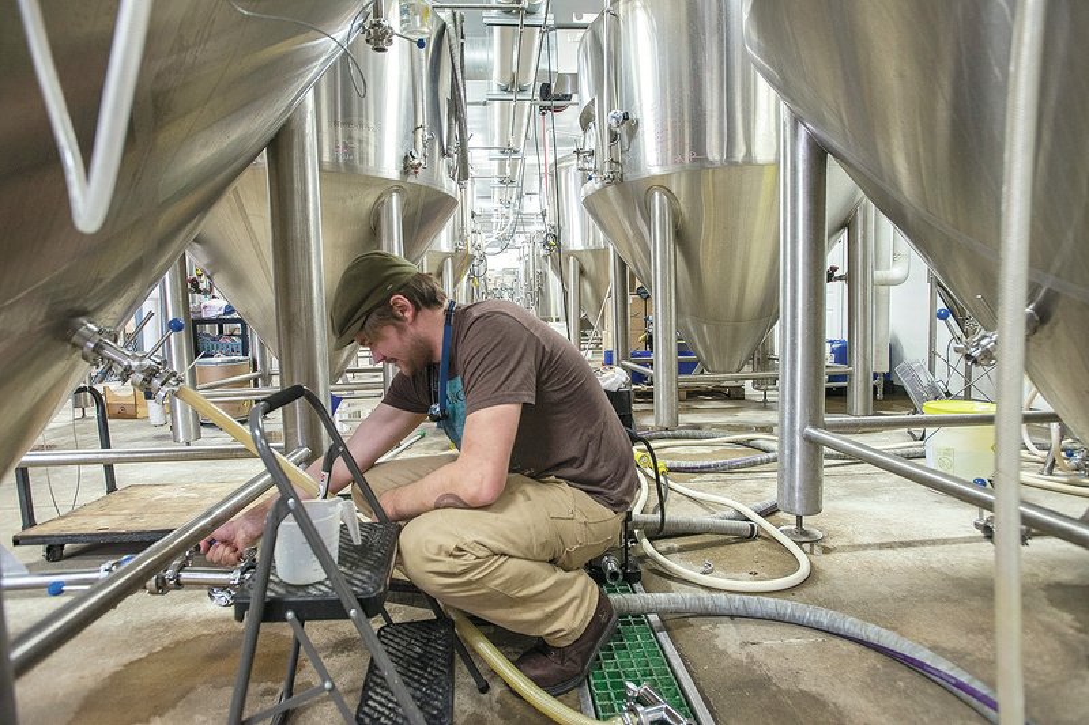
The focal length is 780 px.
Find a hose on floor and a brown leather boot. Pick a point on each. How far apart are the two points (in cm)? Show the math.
Hose on floor: pixel (824, 625), depth ≈ 216.7 cm
Brown leather boot: pixel (572, 656), depth ≈ 202.2 cm
Difference across the image ≈ 71.0 cm
Depth difference = 216.7 − 202.2 = 14.5 cm
Straight-line distance = √(difference across the image² + depth difference²) = √(71.0² + 14.5²) = 72.5 cm
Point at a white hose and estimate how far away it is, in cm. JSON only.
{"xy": [722, 580], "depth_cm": 244.4}
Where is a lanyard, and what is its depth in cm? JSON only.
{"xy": [444, 367], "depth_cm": 226.4}
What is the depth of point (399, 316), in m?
2.22
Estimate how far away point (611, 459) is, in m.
2.34
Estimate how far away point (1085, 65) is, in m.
1.14
